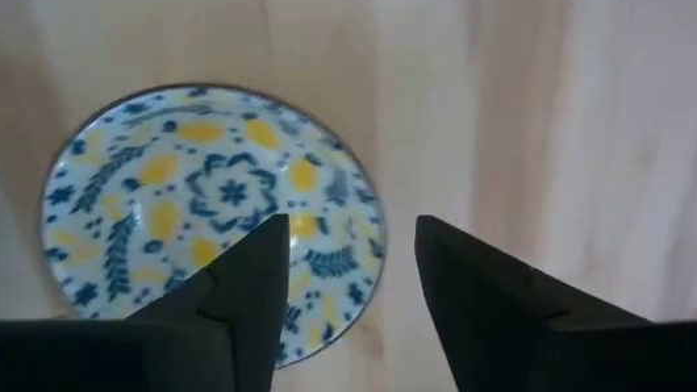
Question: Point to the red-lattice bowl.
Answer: I can't tell, because I don't see any red-lattice bowl.

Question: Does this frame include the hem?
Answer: no

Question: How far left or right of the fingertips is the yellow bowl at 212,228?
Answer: Something like 6 cm left.

